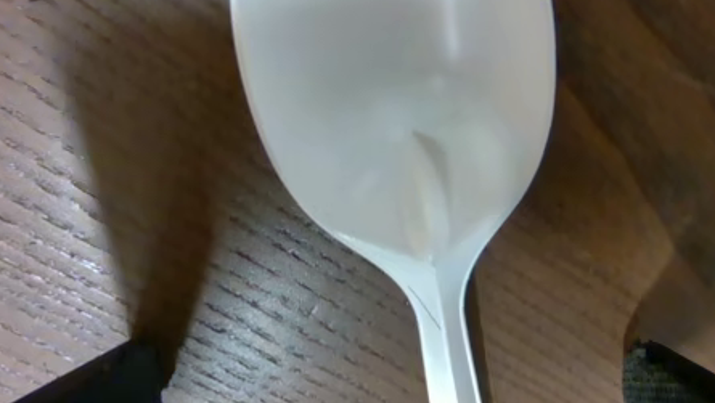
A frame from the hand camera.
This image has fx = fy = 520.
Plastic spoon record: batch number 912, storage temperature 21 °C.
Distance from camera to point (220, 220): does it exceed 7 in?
No.
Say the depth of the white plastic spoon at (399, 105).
~2.8 in.
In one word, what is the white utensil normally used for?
Eating
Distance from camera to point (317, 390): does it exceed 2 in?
Yes.
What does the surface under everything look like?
Brown wood grain
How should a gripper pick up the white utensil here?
Grip it gently by the narrow handle, since thin plastic can bend or snap.
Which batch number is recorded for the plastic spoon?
The plastic spoon's recorded batch number is 912.
